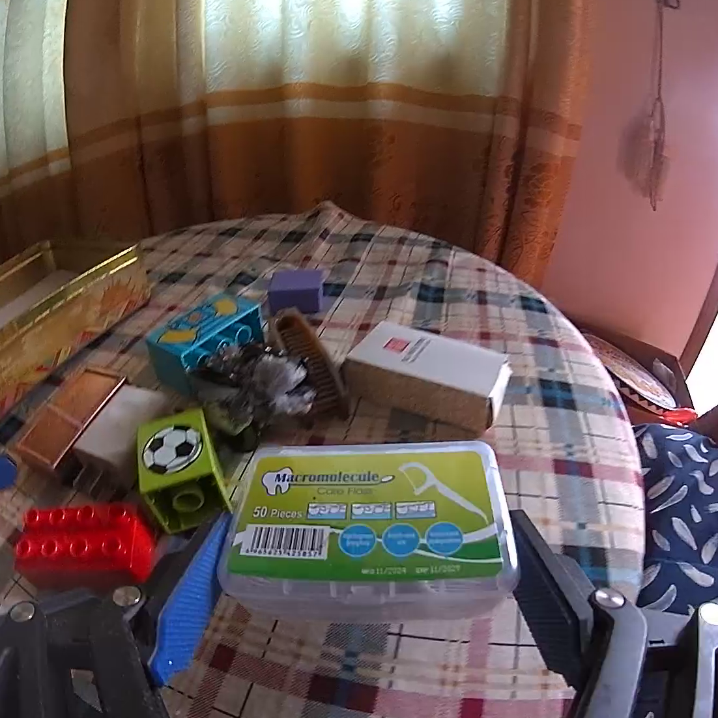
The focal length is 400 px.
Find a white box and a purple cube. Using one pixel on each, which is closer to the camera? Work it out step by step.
White box: at (438, 378), depth ≈ 18.5 cm
Purple cube: at (297, 287), depth ≈ 27.6 cm
Comparison: 18.5 < 27.6
Closer to the camera: white box
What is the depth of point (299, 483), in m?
0.113
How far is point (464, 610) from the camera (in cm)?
9.3
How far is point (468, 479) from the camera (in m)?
0.108
